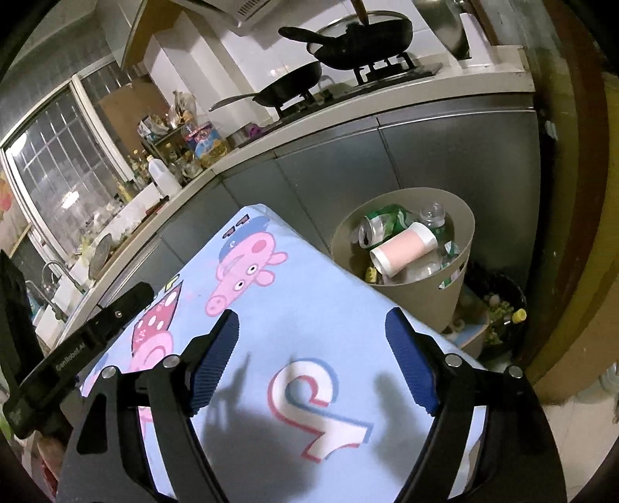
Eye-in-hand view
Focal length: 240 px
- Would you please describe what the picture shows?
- A black gripper reaches over a light blue surface with pink cartoon pig designs, with an open bin holding cups, cans and bottles beyond it and a long counter with black pans on a stove behind.
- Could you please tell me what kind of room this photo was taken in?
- It was taken in a kitchen.
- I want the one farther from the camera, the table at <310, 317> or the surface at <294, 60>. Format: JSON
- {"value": "surface at <294, 60>"}
